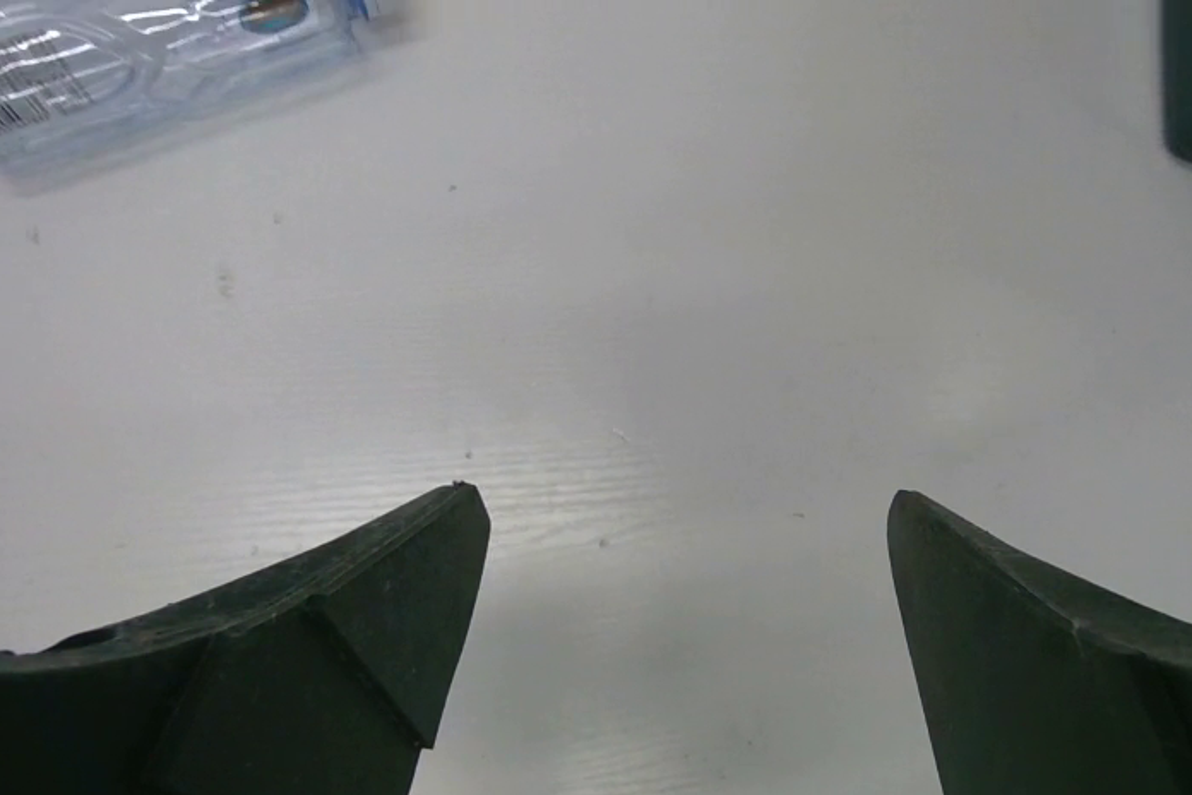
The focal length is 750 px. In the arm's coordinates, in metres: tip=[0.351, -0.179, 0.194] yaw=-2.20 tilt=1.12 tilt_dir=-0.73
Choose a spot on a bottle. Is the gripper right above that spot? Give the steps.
Bottle: pixel (89, 67)
Where the gripper would land: (613, 546)
Error right in the image ~ -0.206 m
Error up in the image ~ 0.169 m
Image right, in the arm's axes = (cos(yaw), sin(yaw)) = (cos(-2.20), sin(-2.20)) = (-0.589, -0.808)
Image up, in the arm's axes = (-sin(yaw), cos(yaw)) = (0.808, -0.589)
Move = error right * image right + error up * image up = -0.206 * (-0.589, -0.808) + 0.169 * (0.808, -0.589) = (0.258, 0.067) m
Target = tip + move = (0.351, -0.179) + (0.258, 0.067) = (0.609, -0.112) m
Length of the move = sqrt(0.258**2 + 0.067**2) = 0.267 m
Lined up (within 0.02 m)? 0.267 >= 0.02, so no
